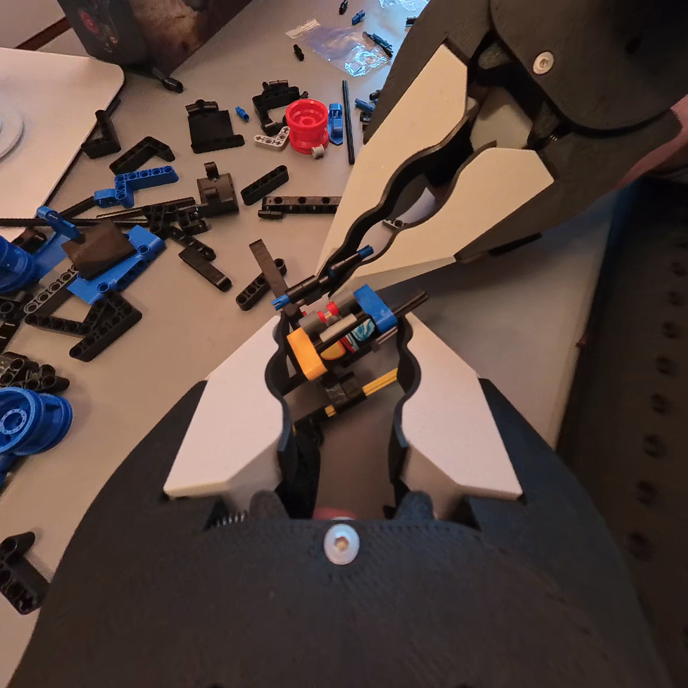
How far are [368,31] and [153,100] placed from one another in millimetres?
210

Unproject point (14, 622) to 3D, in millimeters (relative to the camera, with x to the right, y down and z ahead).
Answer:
(-139, 118, 122)

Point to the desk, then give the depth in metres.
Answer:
(208, 335), 0.169 metres

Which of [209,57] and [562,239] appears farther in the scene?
[209,57]

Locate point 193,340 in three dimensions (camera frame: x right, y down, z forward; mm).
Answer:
(-88, -2, 168)

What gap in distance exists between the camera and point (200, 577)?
45 mm

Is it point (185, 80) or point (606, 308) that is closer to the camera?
point (606, 308)

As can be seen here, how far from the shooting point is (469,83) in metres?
0.114

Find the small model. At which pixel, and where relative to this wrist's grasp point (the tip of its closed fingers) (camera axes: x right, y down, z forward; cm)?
(335,335), offset (-0.4, 1.2, -3.9)

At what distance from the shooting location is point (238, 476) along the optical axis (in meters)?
0.064

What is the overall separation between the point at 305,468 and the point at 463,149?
0.163 meters

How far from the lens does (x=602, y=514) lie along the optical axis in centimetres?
12.4

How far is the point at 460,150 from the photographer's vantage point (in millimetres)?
123

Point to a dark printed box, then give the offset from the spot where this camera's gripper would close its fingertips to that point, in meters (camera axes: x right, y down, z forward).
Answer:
(123, 29), offset (-0.169, -0.225, 0.069)

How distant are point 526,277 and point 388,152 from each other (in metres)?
0.126

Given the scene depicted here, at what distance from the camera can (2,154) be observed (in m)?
0.205

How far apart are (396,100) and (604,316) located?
161 mm

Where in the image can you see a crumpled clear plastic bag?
[346, 48]

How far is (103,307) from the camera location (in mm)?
164

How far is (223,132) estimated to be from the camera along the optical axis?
223 mm

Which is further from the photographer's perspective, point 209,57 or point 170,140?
point 209,57
